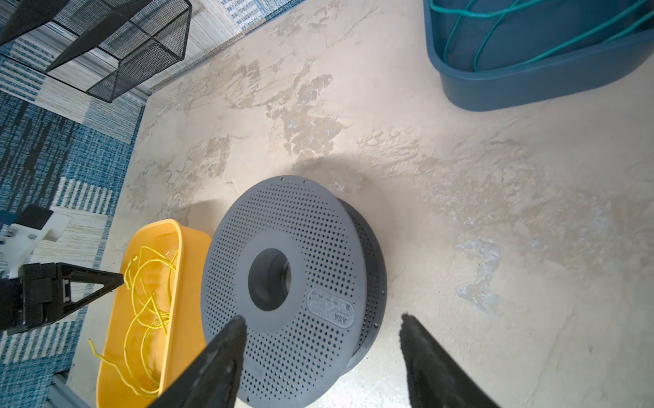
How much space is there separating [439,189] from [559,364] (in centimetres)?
14.7

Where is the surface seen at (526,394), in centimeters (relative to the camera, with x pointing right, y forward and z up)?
(14.9, 16.8, -13.3)

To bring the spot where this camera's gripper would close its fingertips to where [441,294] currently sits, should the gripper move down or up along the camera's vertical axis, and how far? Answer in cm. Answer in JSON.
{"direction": "down", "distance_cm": 2.8}

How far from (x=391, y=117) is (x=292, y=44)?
9.78 inches

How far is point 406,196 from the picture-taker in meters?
0.245

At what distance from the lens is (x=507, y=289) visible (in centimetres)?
18.7

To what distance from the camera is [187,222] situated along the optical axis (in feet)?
1.406

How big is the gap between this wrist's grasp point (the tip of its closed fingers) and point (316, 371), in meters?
0.113

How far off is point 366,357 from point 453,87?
0.250 metres

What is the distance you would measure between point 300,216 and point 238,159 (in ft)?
0.759

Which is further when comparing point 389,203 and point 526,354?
point 389,203

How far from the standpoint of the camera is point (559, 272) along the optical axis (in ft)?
0.575

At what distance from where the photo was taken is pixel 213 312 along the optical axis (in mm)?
247

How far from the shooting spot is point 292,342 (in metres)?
0.196

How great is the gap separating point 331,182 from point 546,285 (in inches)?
8.53

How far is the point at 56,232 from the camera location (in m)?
0.316

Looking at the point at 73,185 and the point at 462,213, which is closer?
the point at 462,213

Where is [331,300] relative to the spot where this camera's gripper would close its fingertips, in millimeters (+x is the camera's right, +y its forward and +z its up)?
(7, 93, -25)

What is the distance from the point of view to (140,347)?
36.6 centimetres

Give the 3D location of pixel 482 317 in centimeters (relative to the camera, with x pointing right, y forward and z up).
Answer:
(13.2, 19.1, -9.1)

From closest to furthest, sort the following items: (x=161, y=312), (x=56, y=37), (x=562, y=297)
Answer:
(x=562, y=297)
(x=161, y=312)
(x=56, y=37)

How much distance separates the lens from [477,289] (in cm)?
19.7

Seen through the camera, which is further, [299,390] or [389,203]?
[389,203]

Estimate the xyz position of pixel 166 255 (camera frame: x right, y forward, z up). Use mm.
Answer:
(-274, 402, -89)

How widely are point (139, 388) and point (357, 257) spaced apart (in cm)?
39.3

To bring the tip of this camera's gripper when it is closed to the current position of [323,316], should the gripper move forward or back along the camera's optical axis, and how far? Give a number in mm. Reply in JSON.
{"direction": "forward", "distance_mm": 93}

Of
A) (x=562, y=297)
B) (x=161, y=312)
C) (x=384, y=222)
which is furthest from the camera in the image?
(x=161, y=312)
